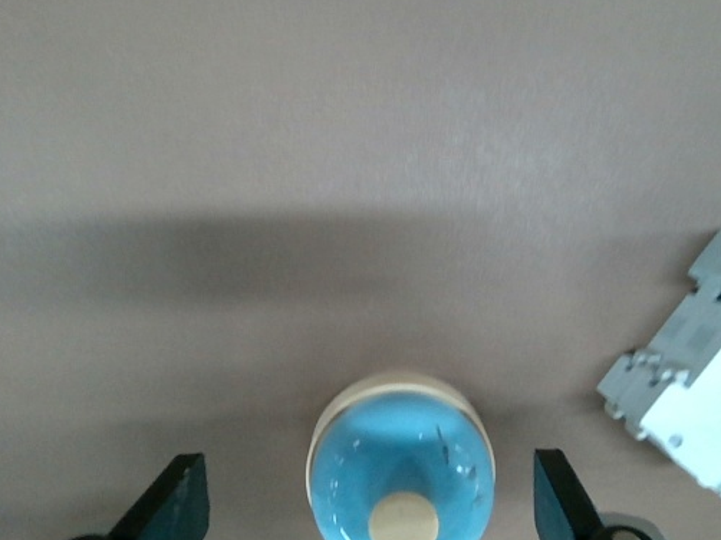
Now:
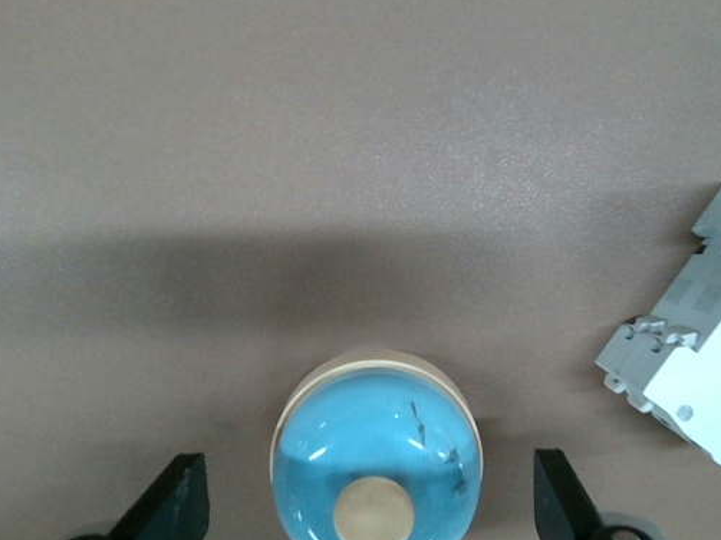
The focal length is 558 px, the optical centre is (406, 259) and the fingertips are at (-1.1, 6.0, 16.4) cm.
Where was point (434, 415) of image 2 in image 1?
[456, 436]
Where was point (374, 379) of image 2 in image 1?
[402, 403]
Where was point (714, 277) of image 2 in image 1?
[706, 319]
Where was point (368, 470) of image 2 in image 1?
[399, 486]
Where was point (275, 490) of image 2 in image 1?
[311, 498]
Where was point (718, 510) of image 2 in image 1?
[701, 524]
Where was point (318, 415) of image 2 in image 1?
[352, 434]
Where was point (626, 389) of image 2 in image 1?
[624, 416]
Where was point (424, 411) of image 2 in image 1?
[447, 433]
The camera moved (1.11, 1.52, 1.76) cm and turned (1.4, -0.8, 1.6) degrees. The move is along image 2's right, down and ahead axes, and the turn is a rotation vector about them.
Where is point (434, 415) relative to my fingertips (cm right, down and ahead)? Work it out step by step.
Same point in image 1: (456, 436)
Lens distortion: small
Corrected for the turn = (456, 436) rotated by (-1.4, 0.8, -1.6) degrees = (469, 450)
Parallax in x = 469 - 434 = 35 px
Pixels from centre = 469 - 406 = 63 px
Depth = (focal length * move right - pixels from centre * move ahead) / parallax = (558 * 1.11 - 63 * 1.76) / 35 = (619.38 - 110.88) / 35 = 508.5 / 35 = 14.5 cm
Right of the camera = (x - centre x) * depth / focal length = (434 - 406) * 14.5 / 558 = 0.7 cm
Down from the camera = (y - centre y) * depth / focal length = (415 - 259) * 14.5 / 558 = 4.1 cm
From the fingertips = (right, down, depth) - fingertips = (0.7, 4.1, 14.5) - (-1.1, 6.0, 16.4) = (1.8, -1.9, -1.9) cm
Between the fingers? no
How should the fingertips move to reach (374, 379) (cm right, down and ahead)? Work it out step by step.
Same point in image 1: (402, 403)
Lens distortion: small
Corrected for the turn = (402, 403) rotated by (-1.4, 0.8, -1.6) degrees = (414, 418)
Parallax in x = 414 - 374 = 40 px
Pixels from centre = 414 - 406 = 8 px
Depth = (focal length * move right - pixels from centre * move ahead) / parallax = (558 * 1.11 - 8 * 1.76) / 40 = (619.38 - 14.08) / 40 = 605.3 / 40 = 15.1 cm
Right of the camera = (x - centre x) * depth / focal length = (374 - 406) * 15.1 / 558 = -0.9 cm
Down from the camera = (y - centre y) * depth / focal length = (379 - 259) * 15.1 / 558 = 3.2 cm
From the fingertips = (right, down, depth) - fingertips = (-0.9, 3.2, 15.1) - (-1.1, 6.0, 16.4) = (0.2, -2.8, -1.3) cm
Between the fingers? no
